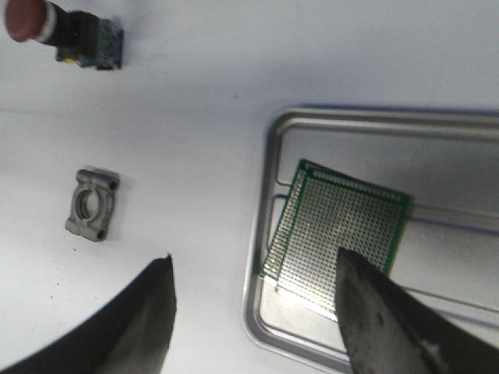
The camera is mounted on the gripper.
Which side edge of the image, left or right, would the tray at <439, 157> reach first if pushed sideways along the shortest route out?
=> right
If the camera pans right, does the grey clamp block at <87, 224> leave the frame earlier or later than whatever is at the centre right now?
=> earlier
Suppose the image is cut in two down the middle and only the right piece is saved. Is the part of the tray at <439, 157> in the saved piece?
=> yes
